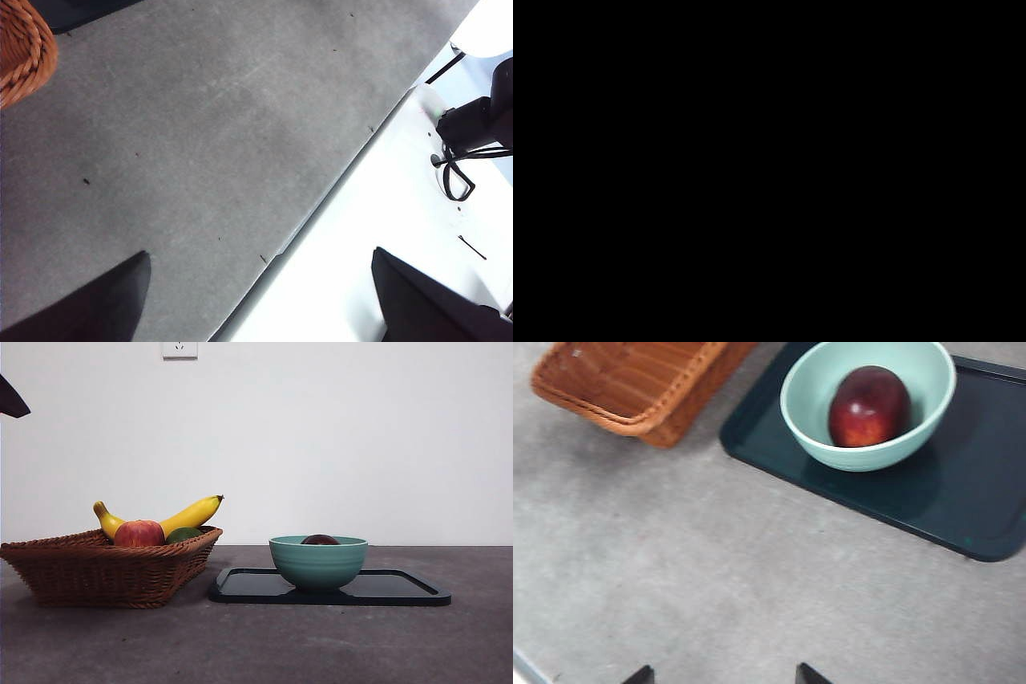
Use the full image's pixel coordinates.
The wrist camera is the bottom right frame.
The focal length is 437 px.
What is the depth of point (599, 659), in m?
0.361
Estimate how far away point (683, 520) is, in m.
0.394
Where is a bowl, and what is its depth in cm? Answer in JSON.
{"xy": [812, 417], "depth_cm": 36.5}
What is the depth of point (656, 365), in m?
0.483
